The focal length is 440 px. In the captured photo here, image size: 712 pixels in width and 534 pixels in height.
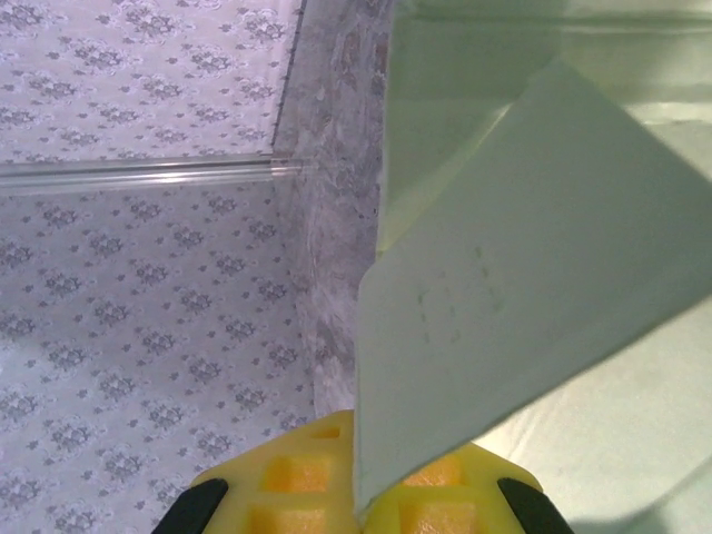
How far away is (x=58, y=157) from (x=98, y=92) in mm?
182

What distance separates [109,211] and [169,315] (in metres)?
0.208

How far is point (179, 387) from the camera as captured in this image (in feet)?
2.260

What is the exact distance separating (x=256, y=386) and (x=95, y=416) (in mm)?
239

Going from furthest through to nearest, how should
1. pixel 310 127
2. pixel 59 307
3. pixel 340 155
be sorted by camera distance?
pixel 59 307
pixel 310 127
pixel 340 155

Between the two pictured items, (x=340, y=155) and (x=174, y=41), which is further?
(x=174, y=41)

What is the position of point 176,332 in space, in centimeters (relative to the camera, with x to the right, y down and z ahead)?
(-29.8, 10.6, 71.1)

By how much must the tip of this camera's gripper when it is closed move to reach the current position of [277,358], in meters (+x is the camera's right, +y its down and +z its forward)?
(-0.138, 0.121, 0.651)

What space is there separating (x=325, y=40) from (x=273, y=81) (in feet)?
0.739

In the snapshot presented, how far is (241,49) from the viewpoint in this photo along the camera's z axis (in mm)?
555

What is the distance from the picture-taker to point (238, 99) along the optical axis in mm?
650

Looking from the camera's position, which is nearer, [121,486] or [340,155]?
[340,155]

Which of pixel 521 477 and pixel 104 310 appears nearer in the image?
pixel 521 477

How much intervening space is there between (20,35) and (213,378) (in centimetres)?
51.3

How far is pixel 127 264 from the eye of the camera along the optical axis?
2.365 ft

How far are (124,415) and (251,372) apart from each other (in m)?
0.199

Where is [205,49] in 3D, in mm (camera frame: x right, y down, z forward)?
(-192, -275, 544)

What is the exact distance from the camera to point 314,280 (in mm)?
591

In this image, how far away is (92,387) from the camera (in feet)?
2.148

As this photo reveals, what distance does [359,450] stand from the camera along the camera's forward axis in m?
0.070

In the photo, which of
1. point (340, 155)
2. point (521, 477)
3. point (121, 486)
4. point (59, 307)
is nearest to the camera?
point (521, 477)

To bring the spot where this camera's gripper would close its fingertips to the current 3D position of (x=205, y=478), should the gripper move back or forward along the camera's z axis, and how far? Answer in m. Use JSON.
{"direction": "back", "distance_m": 0.028}

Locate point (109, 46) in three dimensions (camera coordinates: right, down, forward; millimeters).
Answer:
(-294, -263, 510)

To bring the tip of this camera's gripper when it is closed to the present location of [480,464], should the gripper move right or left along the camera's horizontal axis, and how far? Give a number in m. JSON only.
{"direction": "right", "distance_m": 0.018}

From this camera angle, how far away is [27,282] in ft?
2.202

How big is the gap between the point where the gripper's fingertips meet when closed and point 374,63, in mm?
300

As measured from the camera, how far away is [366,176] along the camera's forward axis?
37.1 cm
